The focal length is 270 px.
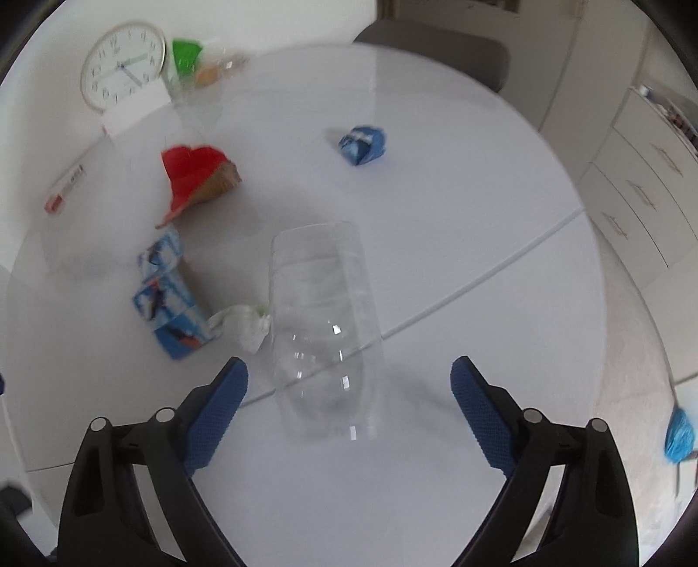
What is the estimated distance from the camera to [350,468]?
5.52 inches

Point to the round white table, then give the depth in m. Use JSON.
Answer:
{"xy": [436, 209], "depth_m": 0.223}

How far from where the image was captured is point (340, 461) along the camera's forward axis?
0.143 metres

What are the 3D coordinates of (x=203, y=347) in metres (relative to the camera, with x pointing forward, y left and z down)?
(0.176, 0.108, 0.045)

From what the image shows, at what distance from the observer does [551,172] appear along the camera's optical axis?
0.832 feet

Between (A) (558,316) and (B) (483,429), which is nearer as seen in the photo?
(B) (483,429)

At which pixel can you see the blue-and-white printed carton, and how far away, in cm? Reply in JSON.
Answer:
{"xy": [168, 300], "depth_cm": 15.6}

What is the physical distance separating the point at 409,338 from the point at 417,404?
0.147 ft

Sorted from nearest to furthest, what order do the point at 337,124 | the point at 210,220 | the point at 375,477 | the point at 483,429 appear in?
1. the point at 483,429
2. the point at 375,477
3. the point at 210,220
4. the point at 337,124

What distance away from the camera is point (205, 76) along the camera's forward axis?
0.404 m

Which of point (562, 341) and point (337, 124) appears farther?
point (337, 124)

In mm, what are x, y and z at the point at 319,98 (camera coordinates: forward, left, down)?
(327, 42, -281)

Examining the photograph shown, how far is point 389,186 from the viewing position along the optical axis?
0.235 meters

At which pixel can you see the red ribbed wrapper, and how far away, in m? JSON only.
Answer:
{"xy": [191, 174], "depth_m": 0.243}

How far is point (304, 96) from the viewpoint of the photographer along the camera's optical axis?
33.5 centimetres

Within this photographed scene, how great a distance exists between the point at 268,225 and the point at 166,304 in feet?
0.357

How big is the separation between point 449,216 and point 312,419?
7.69 inches

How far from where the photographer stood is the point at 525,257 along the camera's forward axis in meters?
0.199

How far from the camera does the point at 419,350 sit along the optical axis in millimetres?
172

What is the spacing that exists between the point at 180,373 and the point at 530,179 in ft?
1.303

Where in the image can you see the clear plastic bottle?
(323, 322)
